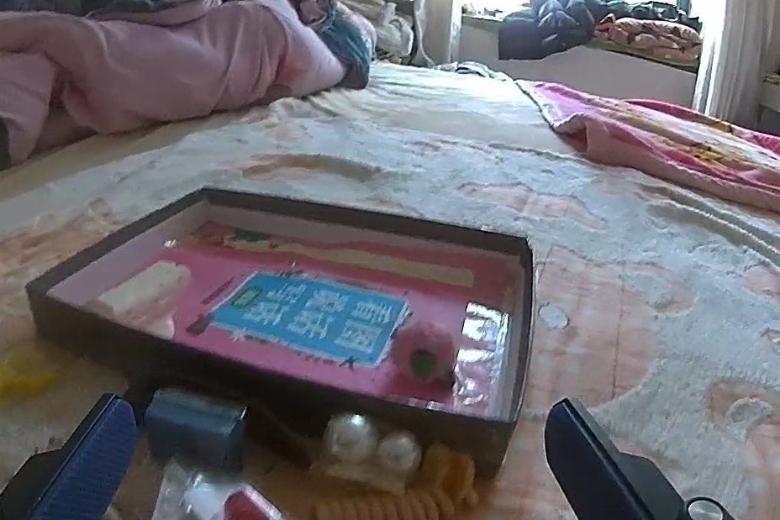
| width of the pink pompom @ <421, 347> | 1.4 inches. |
